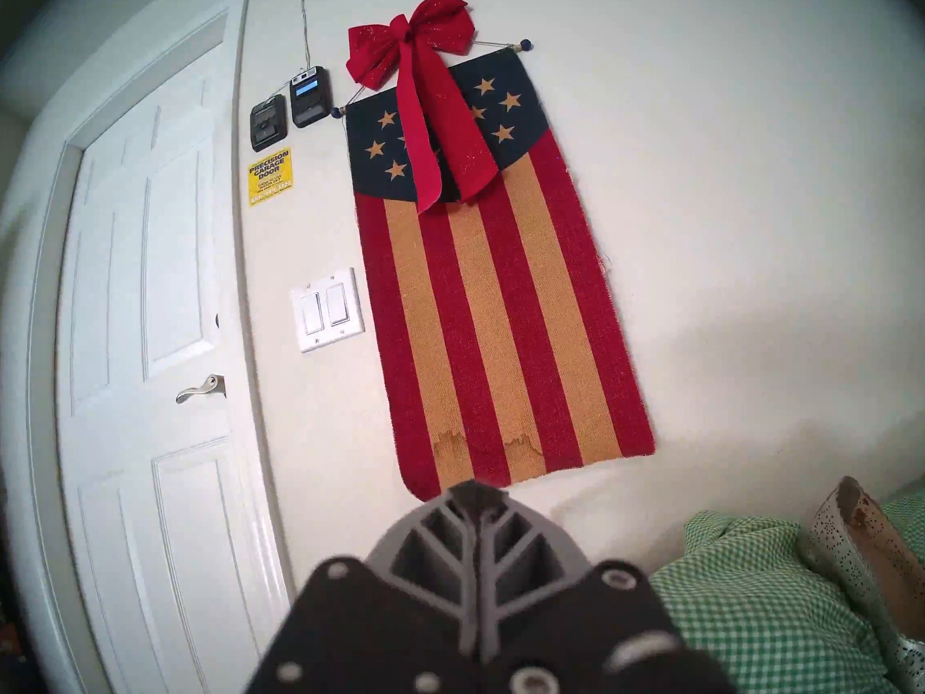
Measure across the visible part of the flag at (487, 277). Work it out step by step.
Physical span ≈ 34.0 cm
Edges: (373, 313), (594, 245)
Span in the image = √((594 − 373)² + (313 − 245)²) = 231 px
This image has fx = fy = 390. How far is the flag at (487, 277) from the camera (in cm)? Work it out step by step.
Distance from the camera = focal length × physical span ÷ span in the image = 390 × 34.0 ÷ 231 = 57.4 cm
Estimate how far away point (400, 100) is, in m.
0.617
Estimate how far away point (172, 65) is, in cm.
87.4
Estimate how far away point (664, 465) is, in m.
0.502
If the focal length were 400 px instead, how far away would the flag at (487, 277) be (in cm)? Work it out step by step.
Distance from the camera = focal length × physical span ÷ span in the image = 400 × 34.0 ÷ 231 = 58.9 cm
